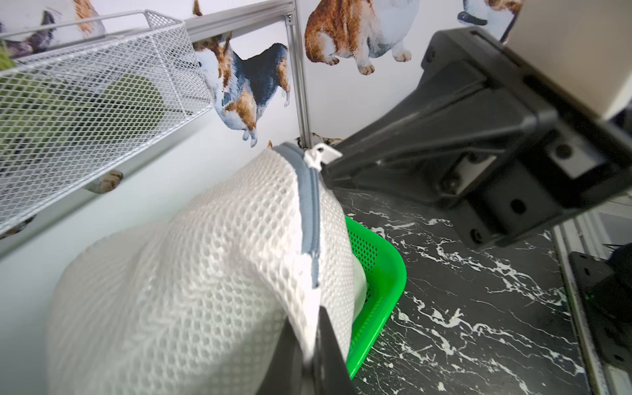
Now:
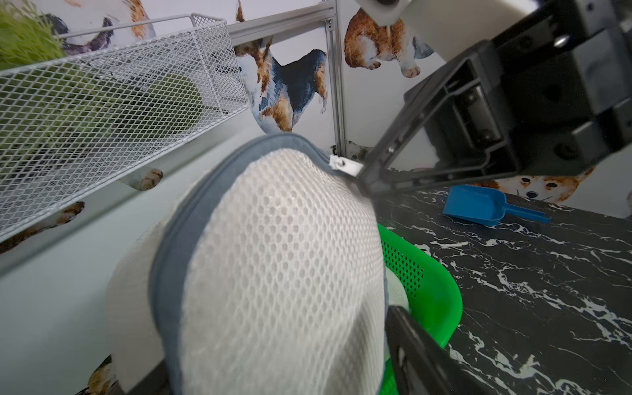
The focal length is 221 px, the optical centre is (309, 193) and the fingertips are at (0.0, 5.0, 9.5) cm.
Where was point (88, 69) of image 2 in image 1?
[42, 78]
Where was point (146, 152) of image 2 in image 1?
[109, 158]
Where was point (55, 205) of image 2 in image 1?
[14, 218]
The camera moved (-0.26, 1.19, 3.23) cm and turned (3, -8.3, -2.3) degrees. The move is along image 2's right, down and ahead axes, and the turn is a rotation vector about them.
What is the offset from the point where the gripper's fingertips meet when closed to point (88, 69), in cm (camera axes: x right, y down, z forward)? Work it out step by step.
In image 1: (42, 78)
Lens distortion: small
Corrected for the turn = (42, 78) rotated by (-3, 8.3, 2.3) degrees = (118, 99)
Parallax in x = 118 − 88 = 30 px
Pixels from centre = 118 − 309 = -191 px
Depth = (focal length × move right − pixels from centre × move ahead) ÷ parallax = (221 × (-0.26) − (-191) × 3.23) ÷ 30 = (-57.46 − (-616.93)) ÷ 30 = 559.47 ÷ 30 = 18.6 cm
Right of the camera ≈ -18.6 cm
Down from the camera ≈ -9.7 cm
From the fingertips = (right, down, depth) − fingertips = (-18.6, -9.7, 18.6) − (0.0, 5.0, 9.5) = (-18.6, -14.7, 9.1) cm
Between the fingers? no
